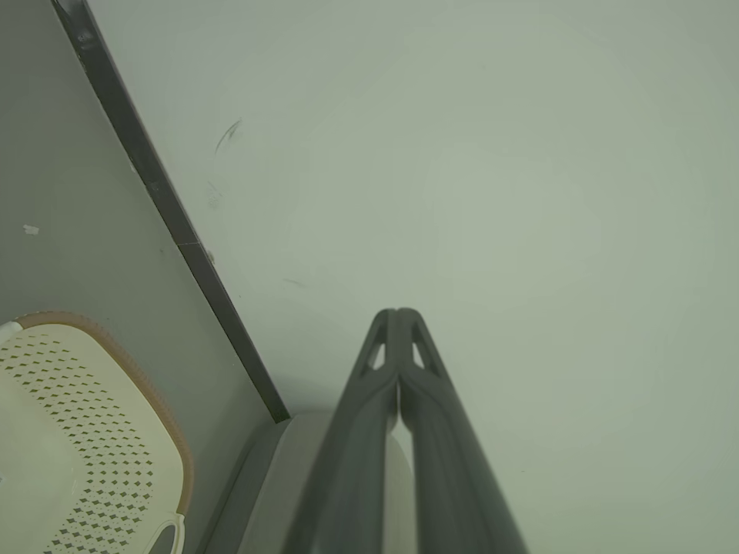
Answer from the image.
the surface at [128, 431] to the surface at [70, 58] straight line (centimeters)	49.5
the surface at [379, 270] depth from viewpoint (centimeters)	60.3
camera proximity the surface at [62, 502] vs the surface at [70, 58]	surface at [62, 502]
depth at the surface at [35, 492] (centimeters)	43.3
